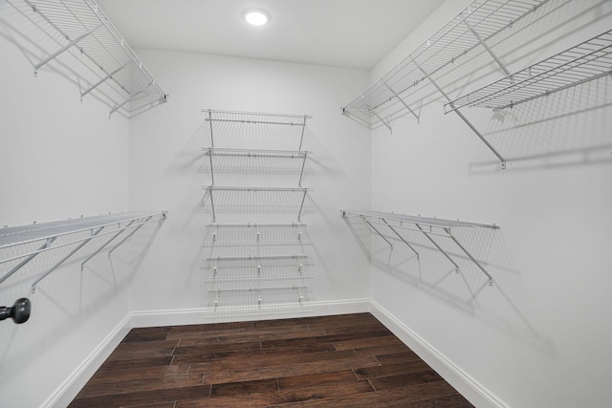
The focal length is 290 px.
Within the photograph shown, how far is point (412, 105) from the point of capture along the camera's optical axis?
87.3 inches

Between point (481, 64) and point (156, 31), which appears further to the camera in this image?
point (156, 31)

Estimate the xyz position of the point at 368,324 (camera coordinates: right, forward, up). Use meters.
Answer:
(0.55, 2.61, -1.07)

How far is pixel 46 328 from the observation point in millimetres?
1421

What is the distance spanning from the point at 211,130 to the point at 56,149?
3.86 ft

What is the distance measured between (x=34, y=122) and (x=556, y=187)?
2.31 m

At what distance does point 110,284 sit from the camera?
213cm

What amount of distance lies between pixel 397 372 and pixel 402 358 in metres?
0.18

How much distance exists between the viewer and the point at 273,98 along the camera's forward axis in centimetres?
269

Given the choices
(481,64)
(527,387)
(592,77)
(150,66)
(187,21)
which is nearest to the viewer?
(592,77)

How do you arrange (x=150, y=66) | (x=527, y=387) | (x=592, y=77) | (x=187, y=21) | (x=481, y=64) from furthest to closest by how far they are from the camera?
(x=150, y=66) → (x=187, y=21) → (x=481, y=64) → (x=527, y=387) → (x=592, y=77)

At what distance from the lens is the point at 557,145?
1211 millimetres

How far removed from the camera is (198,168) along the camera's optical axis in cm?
257

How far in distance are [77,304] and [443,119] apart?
2.47 m

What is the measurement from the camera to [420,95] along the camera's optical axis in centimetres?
212

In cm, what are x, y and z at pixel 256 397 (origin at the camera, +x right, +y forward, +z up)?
(-27, 165, -108)

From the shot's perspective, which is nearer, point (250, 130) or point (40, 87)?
point (40, 87)

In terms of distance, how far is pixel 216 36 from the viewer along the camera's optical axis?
2.28 metres

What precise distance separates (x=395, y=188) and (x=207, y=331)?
6.44ft

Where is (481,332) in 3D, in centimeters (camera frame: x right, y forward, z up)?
(94, 158, -69)

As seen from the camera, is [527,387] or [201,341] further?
[201,341]

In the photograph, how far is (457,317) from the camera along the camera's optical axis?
69.2 inches

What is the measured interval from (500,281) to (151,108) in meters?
2.76
